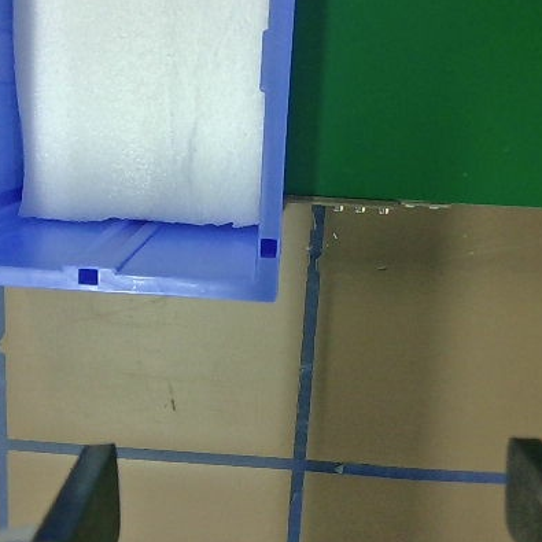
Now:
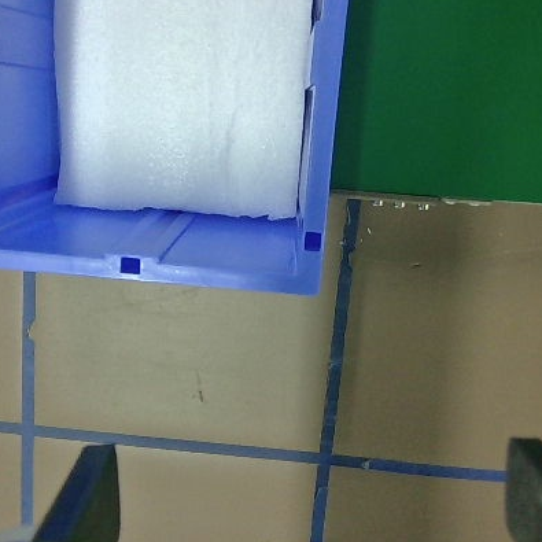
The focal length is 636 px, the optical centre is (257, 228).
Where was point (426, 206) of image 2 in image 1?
[386, 210]
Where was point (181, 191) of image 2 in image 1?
[145, 201]
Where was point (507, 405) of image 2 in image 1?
[477, 405]
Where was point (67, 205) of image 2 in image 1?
[32, 217]
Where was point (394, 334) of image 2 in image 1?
[363, 337]
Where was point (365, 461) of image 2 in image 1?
[339, 466]
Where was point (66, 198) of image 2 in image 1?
[30, 210]
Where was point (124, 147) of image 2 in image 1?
[86, 158]
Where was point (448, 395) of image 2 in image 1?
[418, 397]
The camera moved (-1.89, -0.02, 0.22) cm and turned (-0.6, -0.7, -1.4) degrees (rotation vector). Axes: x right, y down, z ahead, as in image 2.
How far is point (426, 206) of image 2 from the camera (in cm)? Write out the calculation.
In image 1: (386, 210)
Lens distortion: small
Without the rotation = (386, 210) rotated by (0.6, 0.7, 1.4) degrees = (395, 207)
Disparity in x = 395 - 426 = -31 px
Pixels from centre = 395 - 257 = 138 px
Depth = (focal length * move right - pixels from centre * move ahead) / disparity = (636 * (-1.89) - 138 * 0.22) / (-31) = (-1202.04 - 30.36) / (-31) = -1232.4 / (-31) = 39.8 cm
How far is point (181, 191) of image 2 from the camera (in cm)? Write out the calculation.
In image 1: (145, 201)
Lens distortion: small
Without the rotation = (145, 201) rotated by (0.6, 0.7, 1.4) degrees = (154, 192)
Disparity in x = 154 - 181 = -27 px
Pixels from centre = 154 - 257 = -103 px
Depth = (focal length * move right - pixels from centre * move ahead) / disparity = (636 * (-1.89) - (-103) * 0.22) / (-27) = (-1202.04 - (-22.66)) / (-27) = -1179.38 / (-27) = 43.7 cm
